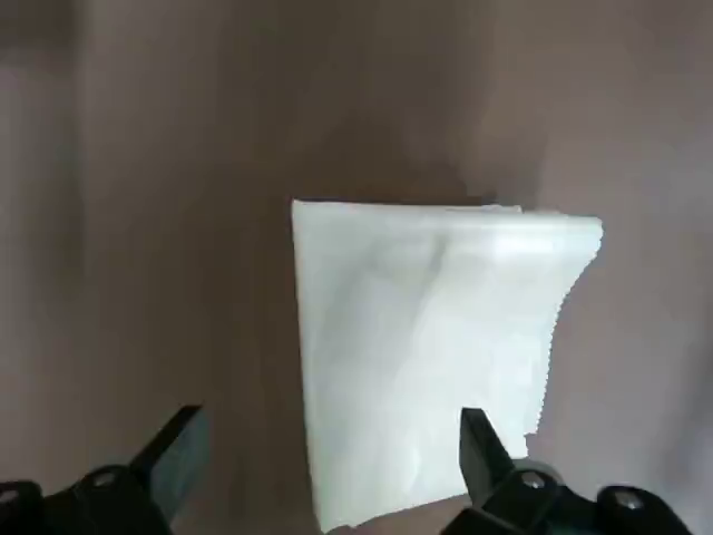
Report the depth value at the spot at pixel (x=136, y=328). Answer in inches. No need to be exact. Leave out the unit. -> 10
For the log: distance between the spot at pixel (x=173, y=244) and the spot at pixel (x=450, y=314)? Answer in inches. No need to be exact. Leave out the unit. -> 7
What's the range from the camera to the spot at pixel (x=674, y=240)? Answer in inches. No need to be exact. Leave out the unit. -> 18
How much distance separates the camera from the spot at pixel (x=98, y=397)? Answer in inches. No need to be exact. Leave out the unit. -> 10
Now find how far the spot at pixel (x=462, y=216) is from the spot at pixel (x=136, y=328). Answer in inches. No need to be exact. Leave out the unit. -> 8
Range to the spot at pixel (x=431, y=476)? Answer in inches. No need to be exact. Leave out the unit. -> 14
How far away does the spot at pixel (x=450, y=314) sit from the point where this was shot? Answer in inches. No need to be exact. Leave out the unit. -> 12
